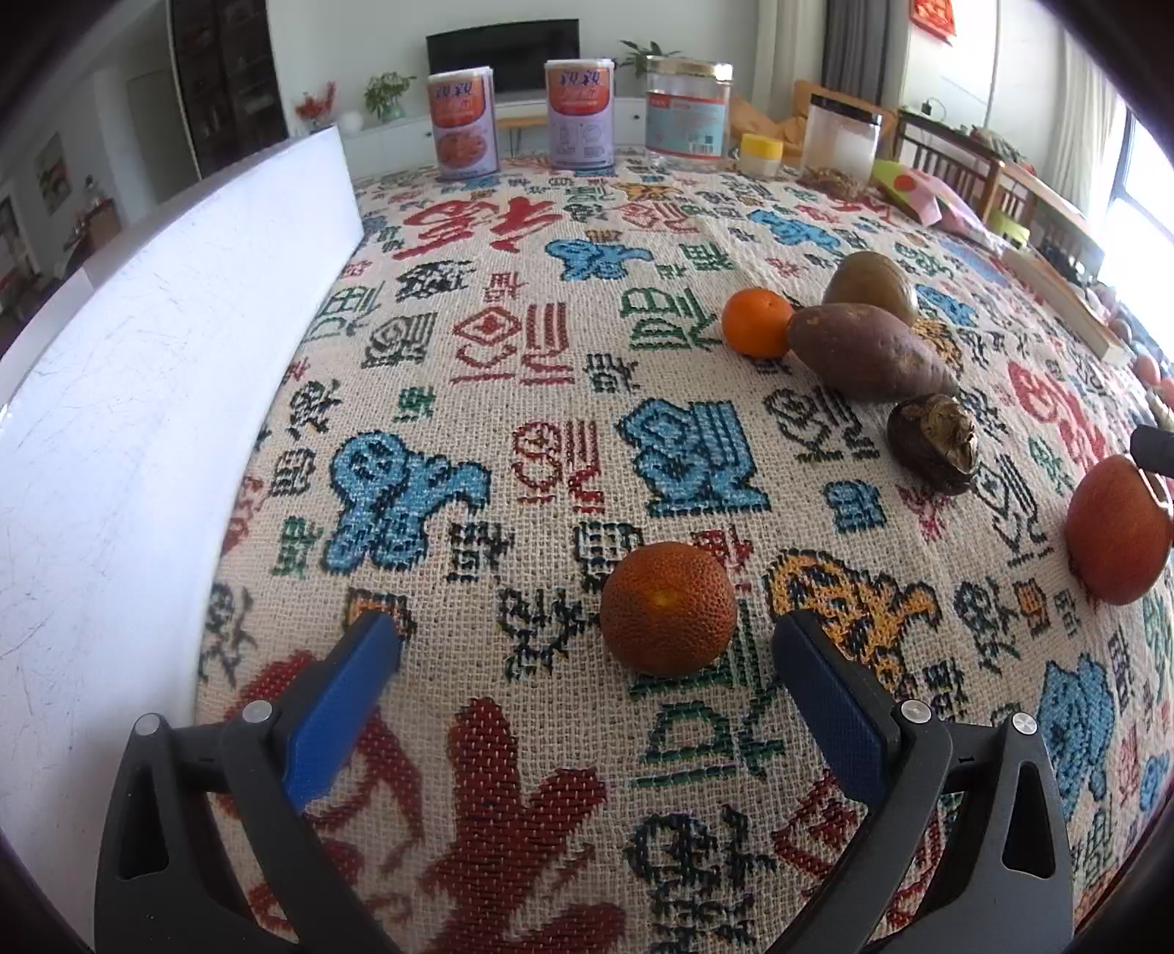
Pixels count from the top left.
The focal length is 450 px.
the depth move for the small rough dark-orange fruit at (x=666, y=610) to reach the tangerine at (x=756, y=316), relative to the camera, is farther
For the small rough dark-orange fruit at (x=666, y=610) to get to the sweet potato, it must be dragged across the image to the right.
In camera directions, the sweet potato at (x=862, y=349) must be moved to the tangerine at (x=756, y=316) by 1.3 inches left, 0.7 inches up and 1.1 inches forward.
